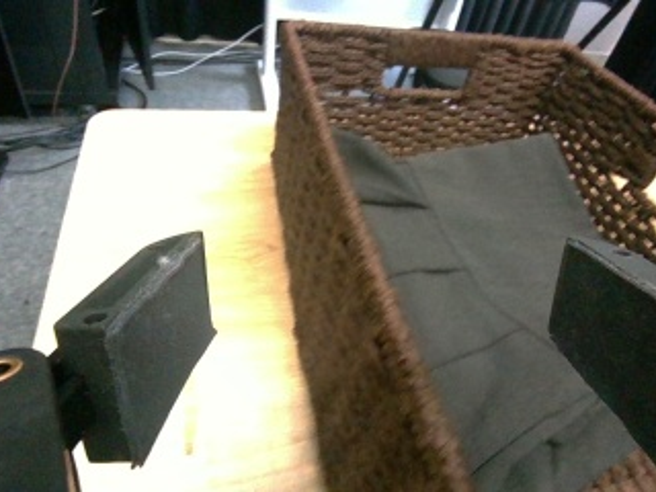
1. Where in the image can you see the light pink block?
no light pink block in view
